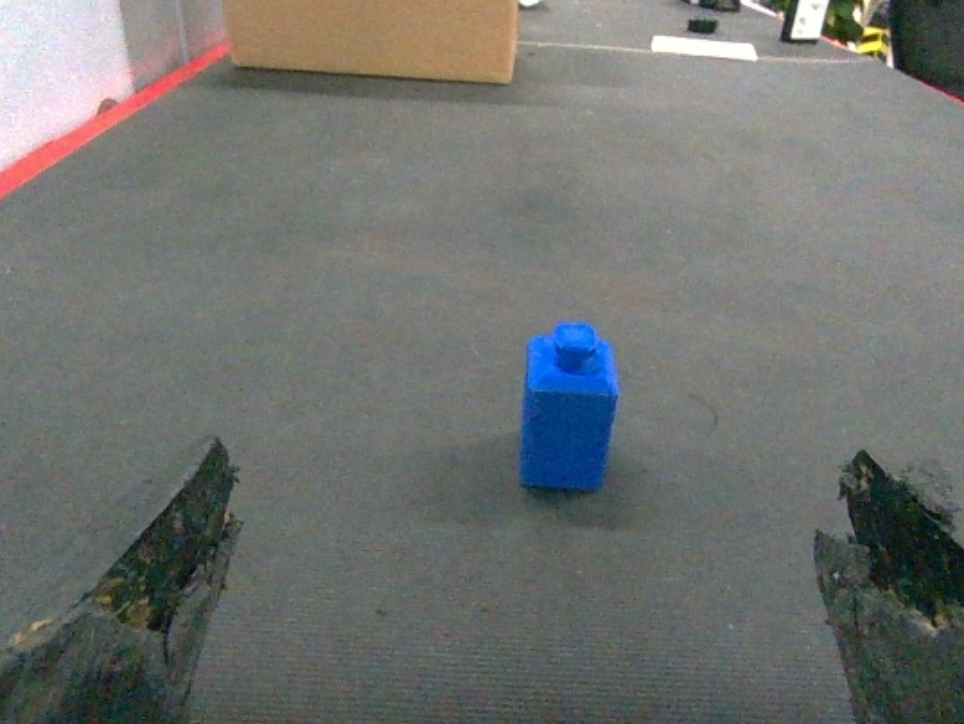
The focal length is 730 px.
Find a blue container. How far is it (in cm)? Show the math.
Location: (571, 381)
Edge pixels: (525, 403), (614, 409)
Size in pixels = √((614 - 525)² + (409 - 403)²) = 89 px
True size ≈ 4.6 cm
Distance from the camera = focal length · true size / size in pixels = 730 · 4.6 / 89 = 37.7 cm
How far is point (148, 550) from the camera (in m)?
0.08
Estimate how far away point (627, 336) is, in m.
0.54
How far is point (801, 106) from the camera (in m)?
1.15
